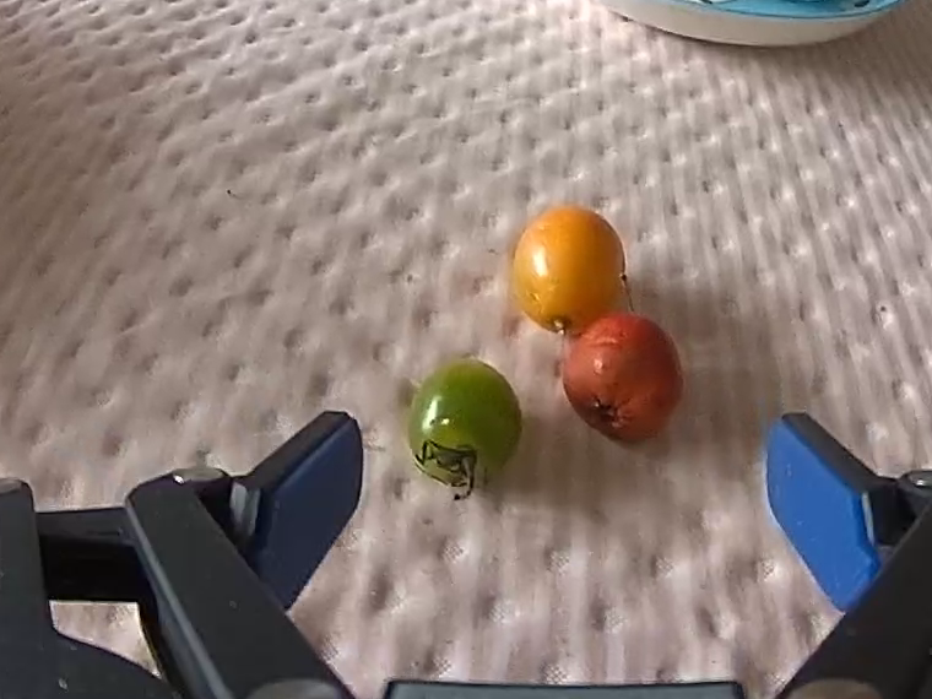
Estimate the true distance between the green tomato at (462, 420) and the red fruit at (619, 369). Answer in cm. 4.0 cm
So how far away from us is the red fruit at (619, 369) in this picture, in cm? 22.2 cm
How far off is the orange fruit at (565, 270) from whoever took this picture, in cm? 24.8 cm
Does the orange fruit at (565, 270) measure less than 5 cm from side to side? yes
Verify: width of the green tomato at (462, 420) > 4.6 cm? no
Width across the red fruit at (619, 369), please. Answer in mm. 31 mm
